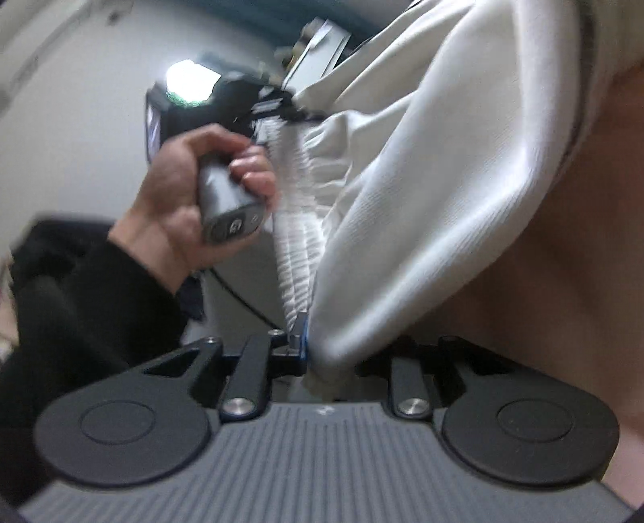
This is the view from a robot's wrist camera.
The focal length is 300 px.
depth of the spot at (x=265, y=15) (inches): 51.9
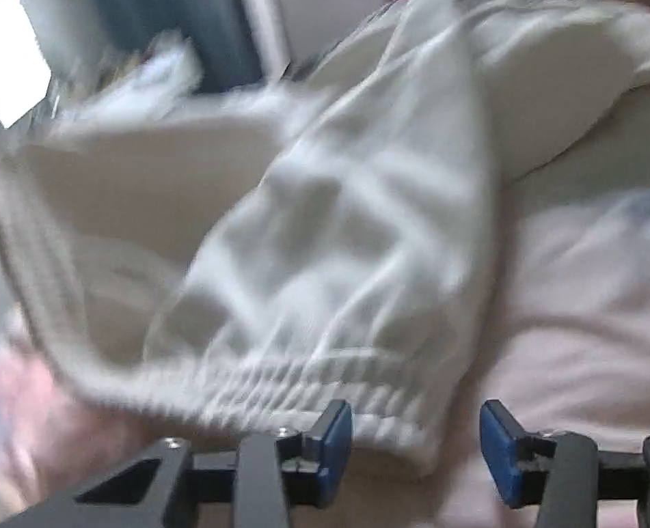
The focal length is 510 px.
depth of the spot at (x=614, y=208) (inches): 9.6
